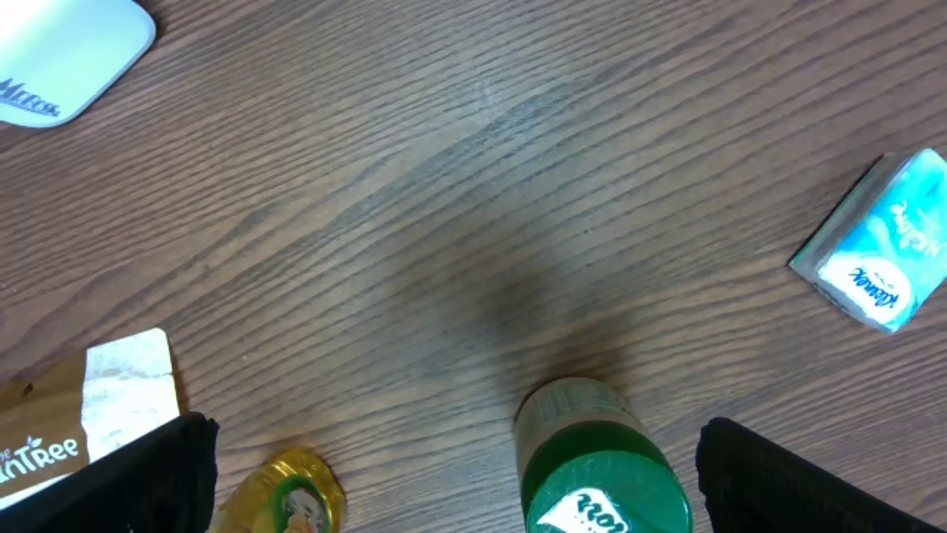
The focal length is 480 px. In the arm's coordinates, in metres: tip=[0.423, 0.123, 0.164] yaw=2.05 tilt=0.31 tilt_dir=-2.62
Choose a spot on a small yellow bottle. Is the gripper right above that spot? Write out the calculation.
Small yellow bottle: pixel (283, 499)
Where the gripper would land: (474, 291)
Gap right in the image ≈ -0.093 m
Gap up in the image ≈ -0.098 m
Image right, in the arm's axes = (cos(yaw), sin(yaw)) = (cos(2.05), sin(2.05)) = (-0.461, 0.887)
Image up, in the arm's axes = (-sin(yaw), cos(yaw)) = (-0.887, -0.461)
Move = gap right × image right + gap up × image up = -0.093 × (-0.461, 0.887) + (-0.098) × (-0.887, -0.461) = (0.130, -0.037) m
New position = tip + move = (0.423, 0.123) + (0.130, -0.037) = (0.553, 0.086) m
Distance to move = √(0.130² + (-0.037)²) = 0.135 m
Lined up (within 0.02 m)? 0.135 ≥ 0.02, so no
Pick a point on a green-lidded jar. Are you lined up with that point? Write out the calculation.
Green-lidded jar: pixel (600, 467)
Where the gripper would land: (474, 291)
Gap right in the image ≈ 0.049 m
Gap up in the image ≈ -0.051 m
Image right, in the arm's axes = (cos(yaw), sin(yaw)) = (cos(2.05), sin(2.05)) = (-0.461, 0.887)
Image up, in the arm's axes = (-sin(yaw), cos(yaw)) = (-0.887, -0.461)
Move = gap right × image right + gap up × image up = 0.049 × (-0.461, 0.887) + (-0.051) × (-0.887, -0.461) = (0.023, 0.067) m
New position = tip + move = (0.423, 0.123) + (0.023, 0.067) = (0.446, 0.190) m
Distance to move = √(0.023² + 0.067²) = 0.071 m
Lined up (within 0.02 m)? 0.071 ≥ 0.02, so no
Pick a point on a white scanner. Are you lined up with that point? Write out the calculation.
White scanner: pixel (68, 52)
Where the gripper would land: (474, 291)
Gap right in the image ≈ -0.192 m
Gap up in the image ≈ 0.117 m
Image right, in the arm's axes = (cos(yaw), sin(yaw)) = (cos(2.05), sin(2.05)) = (-0.461, 0.887)
Image up, in the arm's axes = (-sin(yaw), cos(yaw)) = (-0.887, -0.461)
Move = gap right × image right + gap up × image up = -0.192 × (-0.461, 0.887) + 0.117 × (-0.887, -0.461) = (-0.015, -0.224) m
New position = tip + move = (0.423, 0.123) + (-0.015, -0.224) = (0.408, -0.101) m
Distance to move = √((-0.015)² + (-0.224)²) = 0.225 m
Lined up (within 0.02 m)? 0.225 ≥ 0.02, so no
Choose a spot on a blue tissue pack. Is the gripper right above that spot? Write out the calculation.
Blue tissue pack: pixel (881, 259)
Where the gripper would land: (474, 291)
Gap right in the image ≈ 0.192 m
Gap up in the image ≈ 0.023 m
Image right, in the arm's axes = (cos(yaw), sin(yaw)) = (cos(2.05), sin(2.05)) = (-0.461, 0.887)
Image up, in the arm's axes = (-sin(yaw), cos(yaw)) = (-0.887, -0.461)
Move = gap right × image right + gap up × image up = 0.192 × (-0.461, 0.887) + 0.023 × (-0.887, -0.461) = (-0.109, 0.160) m
New position = tip + move = (0.423, 0.123) + (-0.109, 0.160) = (0.314, 0.283) m
Distance to move = √((-0.109)² + 0.160²) = 0.194 m
Lined up (within 0.02 m)? 0.194 ≥ 0.02, so no
